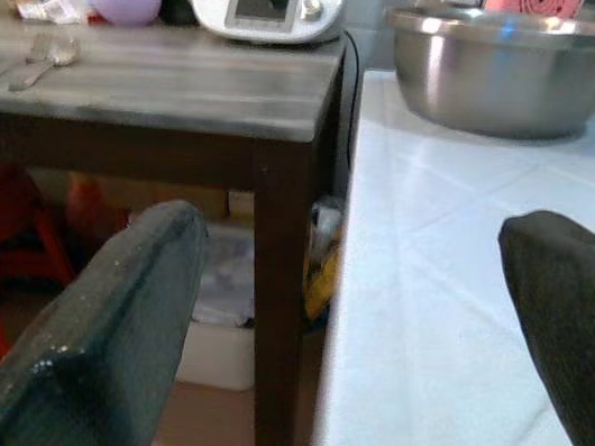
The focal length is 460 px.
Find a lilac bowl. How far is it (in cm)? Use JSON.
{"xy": [124, 5], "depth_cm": 89.3}
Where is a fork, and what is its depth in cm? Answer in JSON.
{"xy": [3, 66], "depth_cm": 57.5}
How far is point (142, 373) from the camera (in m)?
0.07
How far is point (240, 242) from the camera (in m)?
1.04
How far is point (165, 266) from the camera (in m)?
0.08
